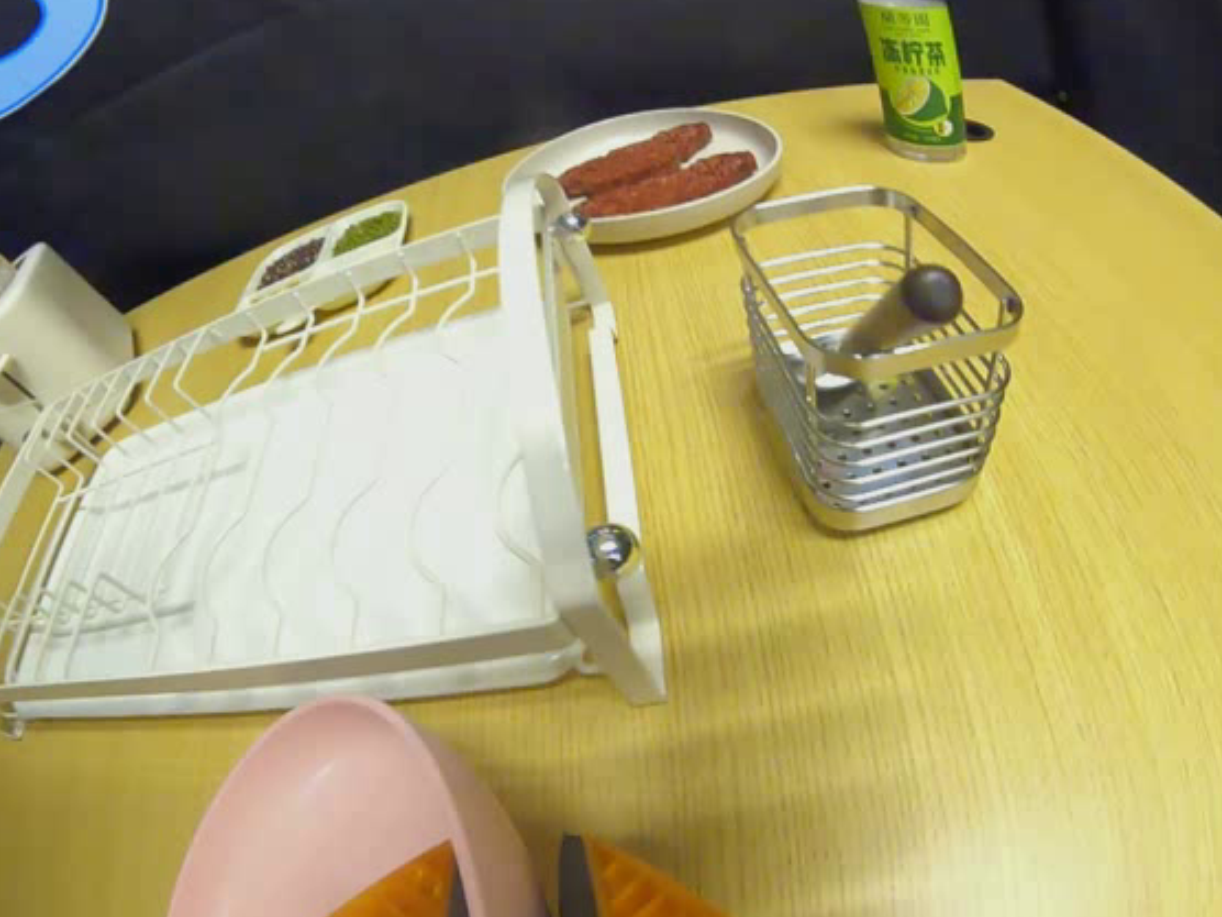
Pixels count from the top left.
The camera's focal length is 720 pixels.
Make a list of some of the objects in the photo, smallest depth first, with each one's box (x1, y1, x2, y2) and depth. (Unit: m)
1. metal wire basket: [732, 187, 1024, 532], 0.208 m
2. red sausage: [585, 152, 756, 218], 0.384 m
3. white plate: [510, 108, 782, 244], 0.418 m
4. red sausage: [558, 121, 710, 198], 0.424 m

